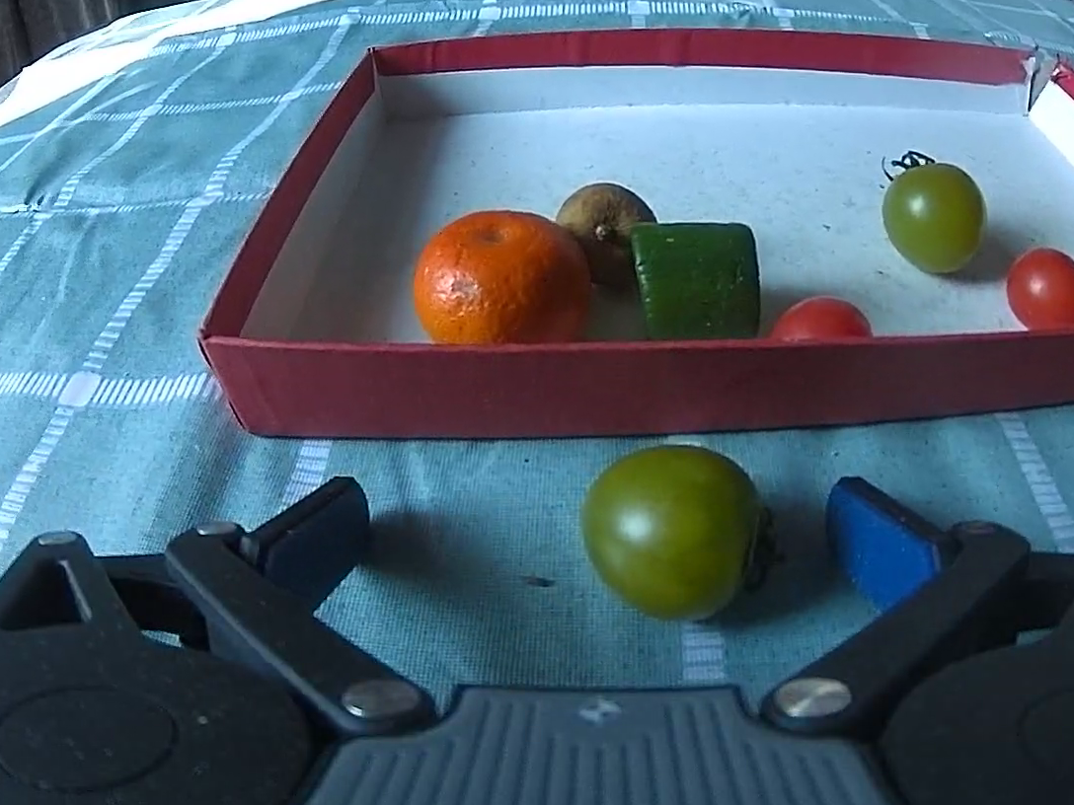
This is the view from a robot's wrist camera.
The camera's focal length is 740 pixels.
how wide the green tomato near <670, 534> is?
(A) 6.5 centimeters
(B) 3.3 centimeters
B
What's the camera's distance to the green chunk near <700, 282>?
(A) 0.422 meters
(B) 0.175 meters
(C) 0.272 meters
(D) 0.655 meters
B
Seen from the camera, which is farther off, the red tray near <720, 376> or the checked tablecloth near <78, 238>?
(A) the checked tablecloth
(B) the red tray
A
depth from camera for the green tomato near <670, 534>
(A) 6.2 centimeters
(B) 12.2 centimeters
B
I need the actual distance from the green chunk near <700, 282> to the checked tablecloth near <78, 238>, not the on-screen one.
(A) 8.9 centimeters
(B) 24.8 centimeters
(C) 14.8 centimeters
B
